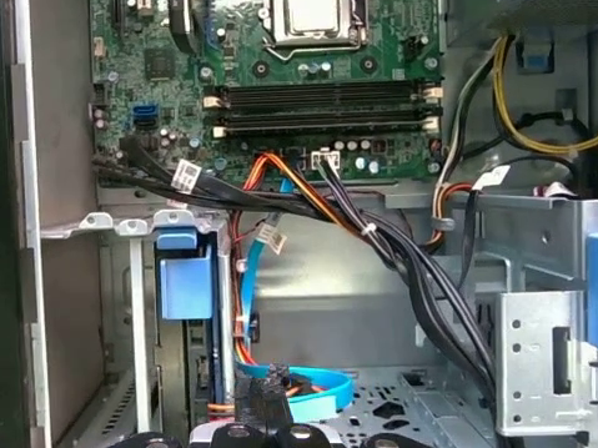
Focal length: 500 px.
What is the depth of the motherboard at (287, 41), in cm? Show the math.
True size: about 24.4 cm
Edge pixels: (93, 41), (440, 41)
Size in pixels = 440 - 93 = 347 px
Distance = focal length * true size / size in pixels = 500 * 24.4 / 347 = 35.2 cm
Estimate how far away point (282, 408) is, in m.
0.140
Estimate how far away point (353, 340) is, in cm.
37.2
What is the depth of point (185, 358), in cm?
22.4
